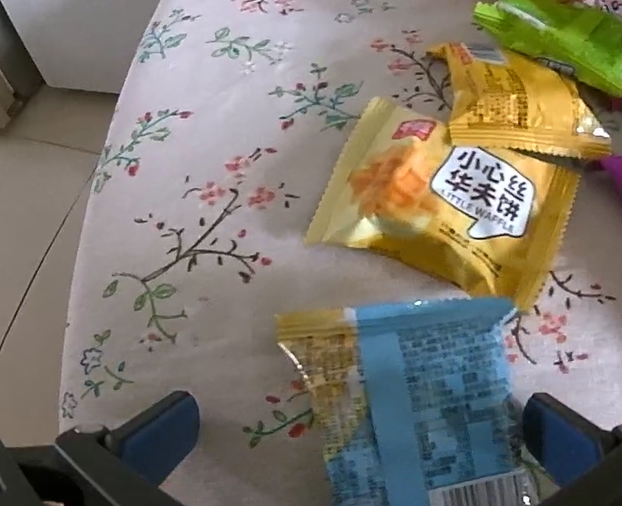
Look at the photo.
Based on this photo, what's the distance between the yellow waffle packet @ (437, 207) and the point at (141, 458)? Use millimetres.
approximately 114 millimeters
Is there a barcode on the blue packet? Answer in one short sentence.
Yes, the blue packet has a barcode on it.
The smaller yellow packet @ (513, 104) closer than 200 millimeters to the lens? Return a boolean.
true
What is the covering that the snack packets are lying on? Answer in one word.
Tablecloth
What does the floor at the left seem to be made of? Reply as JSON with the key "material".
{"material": "tile"}
